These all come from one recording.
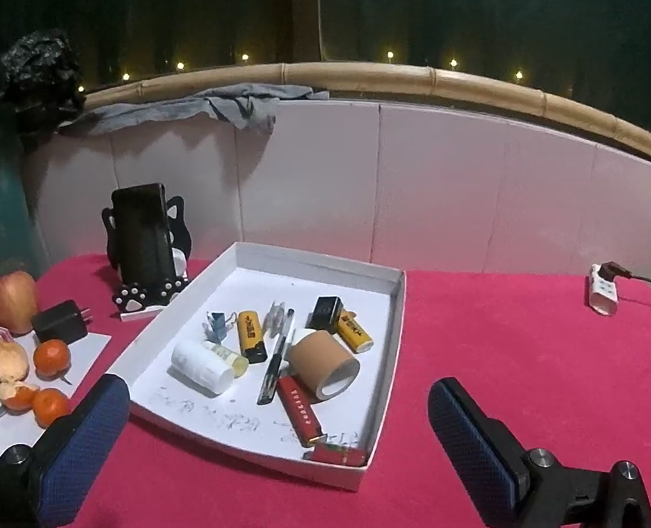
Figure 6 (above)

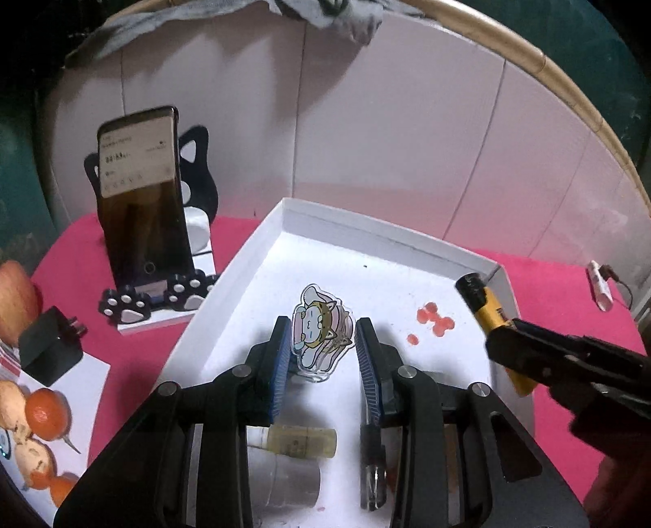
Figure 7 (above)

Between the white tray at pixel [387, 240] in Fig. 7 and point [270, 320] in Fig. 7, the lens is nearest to point [270, 320] in Fig. 7.
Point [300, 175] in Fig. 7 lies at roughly 9 inches from the camera.
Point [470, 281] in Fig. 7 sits 5 inches from the camera.
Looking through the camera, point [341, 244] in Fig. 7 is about 10 inches away.
